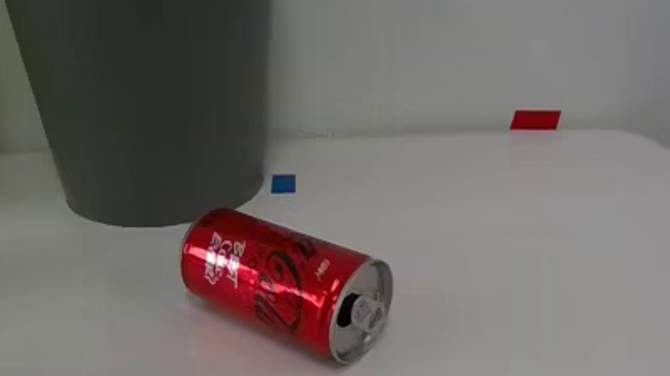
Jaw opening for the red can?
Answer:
5.1 centimetres or so.
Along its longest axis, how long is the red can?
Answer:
around 11.5 centimetres
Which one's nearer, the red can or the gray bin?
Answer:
The red can sits closer.
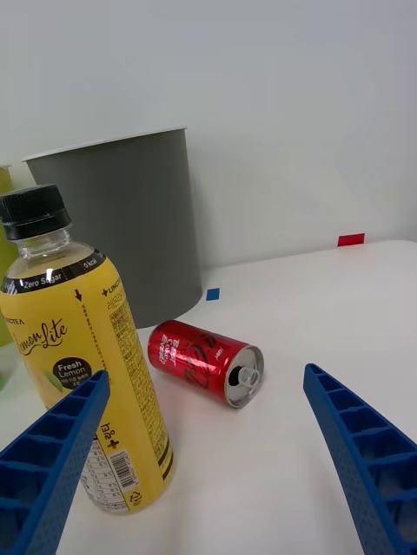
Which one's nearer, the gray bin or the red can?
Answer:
The red can sits closer.
